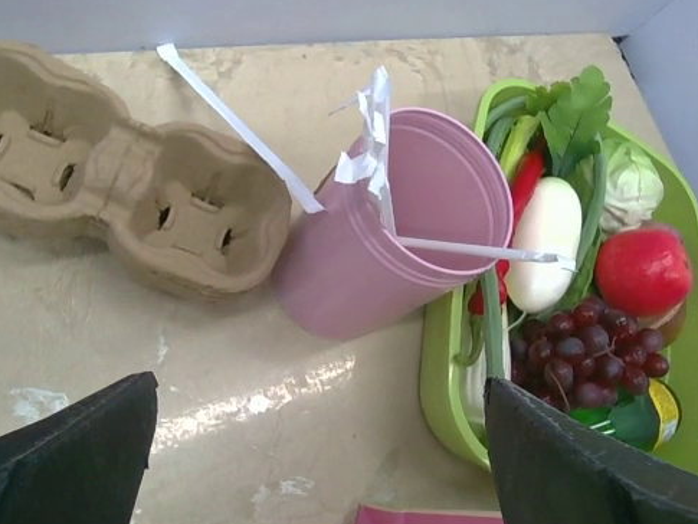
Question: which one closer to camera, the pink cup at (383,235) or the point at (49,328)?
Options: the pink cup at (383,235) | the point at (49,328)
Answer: the pink cup at (383,235)

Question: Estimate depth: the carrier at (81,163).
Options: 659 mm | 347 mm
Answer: 347 mm

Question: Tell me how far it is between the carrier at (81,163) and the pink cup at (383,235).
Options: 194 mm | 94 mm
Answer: 194 mm

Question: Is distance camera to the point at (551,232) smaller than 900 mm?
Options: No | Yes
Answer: Yes

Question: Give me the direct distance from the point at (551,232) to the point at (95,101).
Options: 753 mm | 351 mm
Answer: 351 mm

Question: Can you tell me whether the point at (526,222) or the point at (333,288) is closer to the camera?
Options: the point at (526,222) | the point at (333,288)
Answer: the point at (333,288)

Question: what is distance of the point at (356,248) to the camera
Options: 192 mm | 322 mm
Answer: 322 mm

